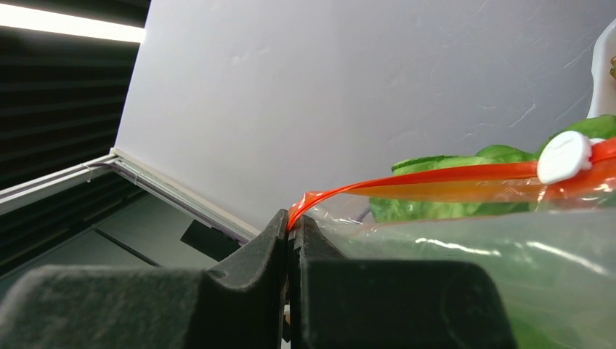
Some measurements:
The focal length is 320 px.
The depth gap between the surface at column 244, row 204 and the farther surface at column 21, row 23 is 0.8 m.
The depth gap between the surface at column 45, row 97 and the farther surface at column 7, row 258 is 0.6 m.
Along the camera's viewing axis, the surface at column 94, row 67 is 2.2 m out.
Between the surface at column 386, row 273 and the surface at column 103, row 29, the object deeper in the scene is the surface at column 103, row 29.
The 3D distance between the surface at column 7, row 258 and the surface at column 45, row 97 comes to 1.5 m.
